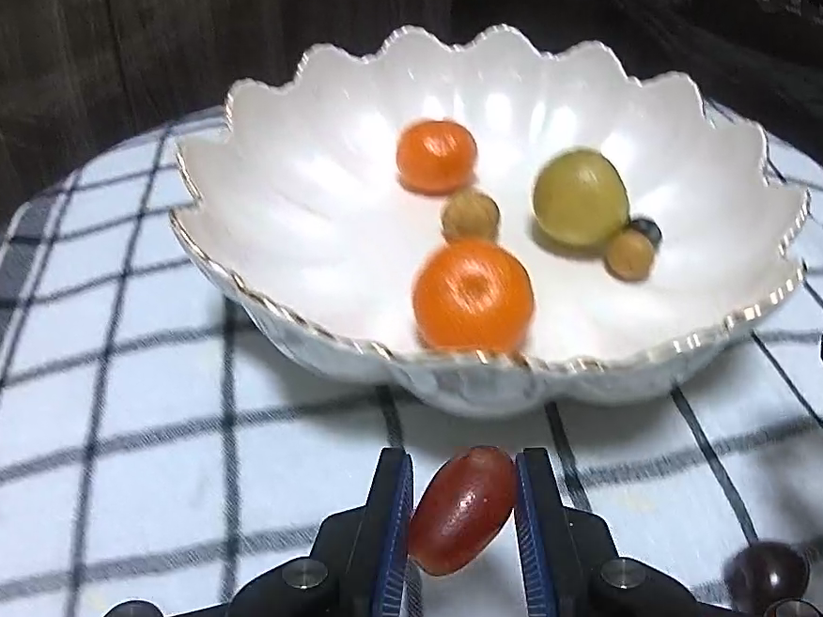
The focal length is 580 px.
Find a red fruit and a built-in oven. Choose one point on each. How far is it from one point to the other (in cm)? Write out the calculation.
Red fruit: at (466, 503), depth ≈ 10.9 cm
Built-in oven: at (805, 7), depth ≈ 39.0 cm
Gap in the image plane ≈ 43.5 cm
Depth gap = 39.0 − 10.9 = 28.1 cm
Straight-line distance = √(gap in the image plane² + depth gap²) = √(43.5² + 28.1²) = 51.8 cm
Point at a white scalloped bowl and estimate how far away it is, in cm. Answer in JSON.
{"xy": [299, 220], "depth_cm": 28.3}
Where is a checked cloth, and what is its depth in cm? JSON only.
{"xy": [127, 444], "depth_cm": 19.6}
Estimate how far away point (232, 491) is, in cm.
18.9
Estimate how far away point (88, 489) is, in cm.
18.0
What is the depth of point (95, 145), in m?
0.420
